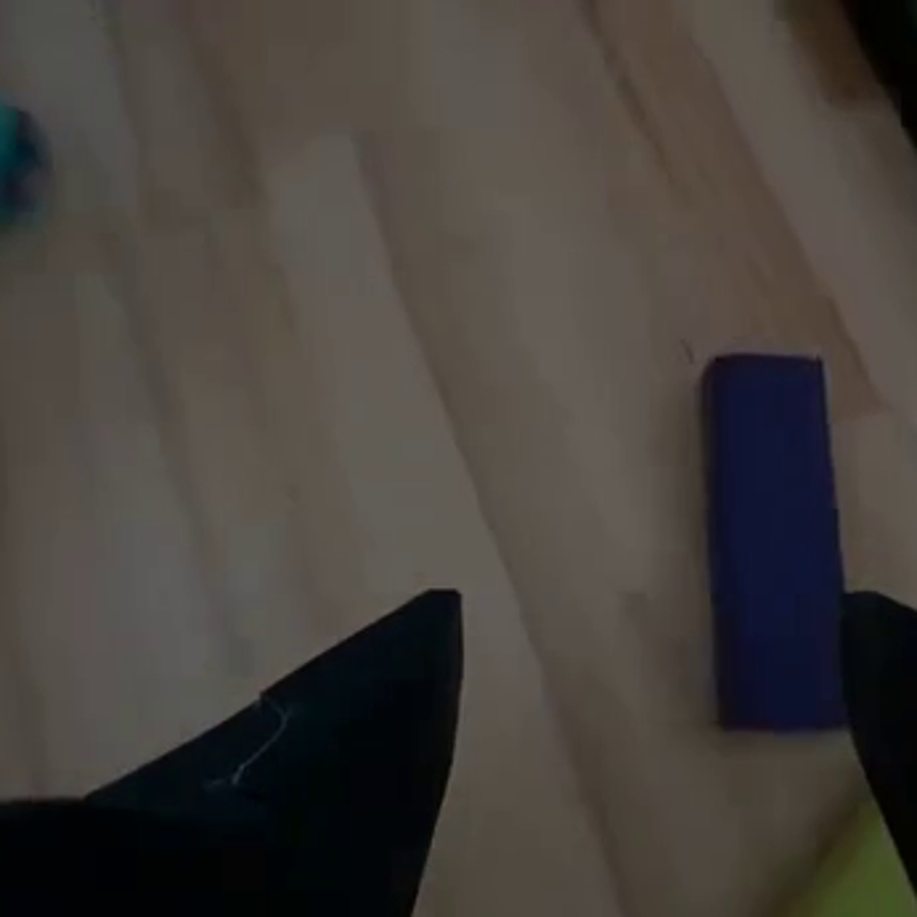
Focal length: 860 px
The straight-line distance between the gripper tips and the purple block at (777, 539) is 6.5 cm.
